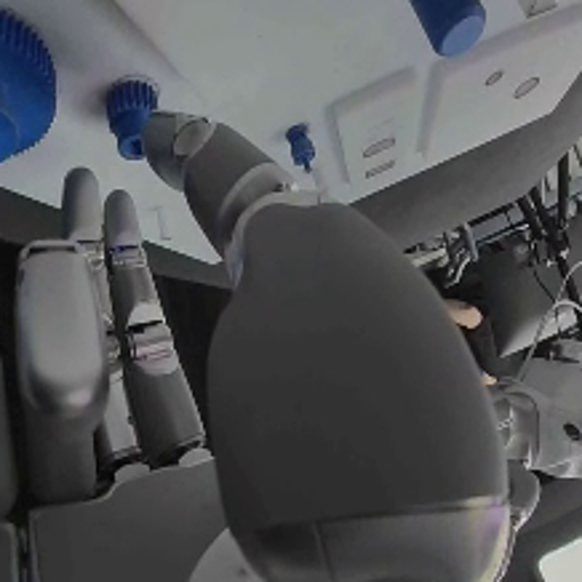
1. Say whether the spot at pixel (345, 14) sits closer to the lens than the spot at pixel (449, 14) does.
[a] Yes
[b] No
b
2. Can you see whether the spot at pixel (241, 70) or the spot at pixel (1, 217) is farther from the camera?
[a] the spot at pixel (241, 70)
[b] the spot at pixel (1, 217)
b
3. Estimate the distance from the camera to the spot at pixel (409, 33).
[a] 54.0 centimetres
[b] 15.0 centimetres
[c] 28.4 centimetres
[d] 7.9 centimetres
b
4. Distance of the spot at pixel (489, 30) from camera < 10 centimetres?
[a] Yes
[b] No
b
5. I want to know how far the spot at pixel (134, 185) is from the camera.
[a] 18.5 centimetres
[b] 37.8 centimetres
a
